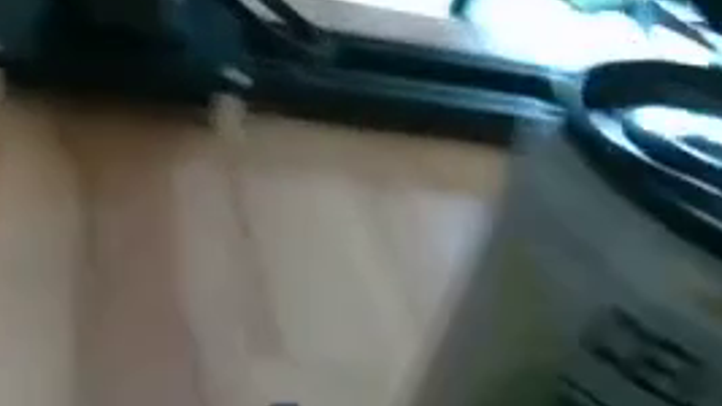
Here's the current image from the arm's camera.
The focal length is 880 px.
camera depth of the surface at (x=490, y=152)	46.4 cm
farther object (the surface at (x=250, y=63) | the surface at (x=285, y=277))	the surface at (x=250, y=63)
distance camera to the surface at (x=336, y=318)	31.0 cm
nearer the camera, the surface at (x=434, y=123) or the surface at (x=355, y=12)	the surface at (x=434, y=123)
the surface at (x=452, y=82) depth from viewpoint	50.3 cm
